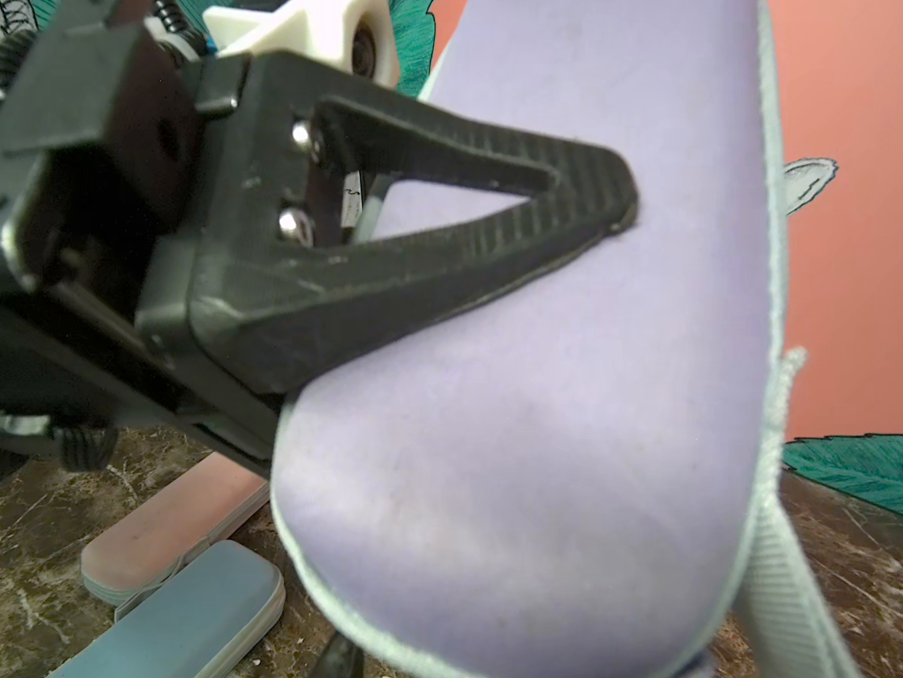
If you index the photo as a matrix with rows counted from the top, does the pink sleeve at x=181, y=516 sit in a later row than the blue sleeve at x=141, y=660?
Answer: No
Would the pink sleeve at x=181, y=516 appear on the left or right if this photo were shown unmirrored?
Answer: Left
